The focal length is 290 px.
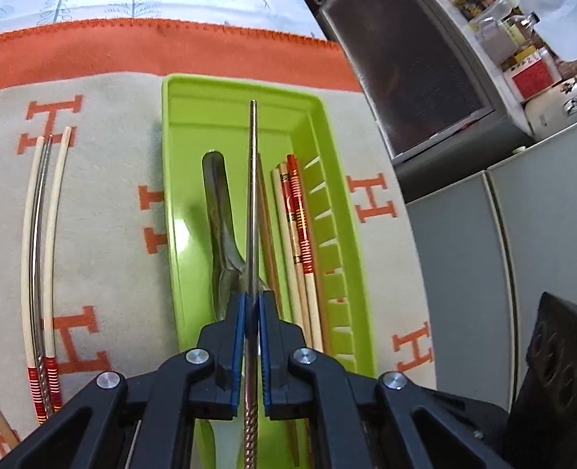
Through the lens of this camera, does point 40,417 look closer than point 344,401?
No

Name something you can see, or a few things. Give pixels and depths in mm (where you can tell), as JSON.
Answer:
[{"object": "green tray", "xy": [176, 205]}, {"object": "dark appliance", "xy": [408, 63], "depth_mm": 539}, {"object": "metal chopstick", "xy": [252, 186]}]

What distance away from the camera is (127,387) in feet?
0.205

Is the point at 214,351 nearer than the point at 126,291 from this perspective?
Yes

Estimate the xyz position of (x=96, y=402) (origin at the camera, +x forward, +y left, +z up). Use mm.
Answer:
(51, 45, -42)

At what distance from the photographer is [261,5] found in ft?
0.897

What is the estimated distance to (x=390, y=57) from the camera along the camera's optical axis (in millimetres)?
572

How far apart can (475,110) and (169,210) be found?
571 millimetres

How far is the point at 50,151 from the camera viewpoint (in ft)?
0.447

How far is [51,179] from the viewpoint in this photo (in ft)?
0.443

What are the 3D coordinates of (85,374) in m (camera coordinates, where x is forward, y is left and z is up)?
(0.123, 0.113, -0.084)

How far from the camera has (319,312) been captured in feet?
0.644

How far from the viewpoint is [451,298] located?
21.49 inches

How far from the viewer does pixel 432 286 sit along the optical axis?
23.17 inches

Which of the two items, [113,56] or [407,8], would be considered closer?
[113,56]

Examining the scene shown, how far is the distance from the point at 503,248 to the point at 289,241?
1.581 feet

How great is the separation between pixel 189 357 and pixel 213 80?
0.505ft

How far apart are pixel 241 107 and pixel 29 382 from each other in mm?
230
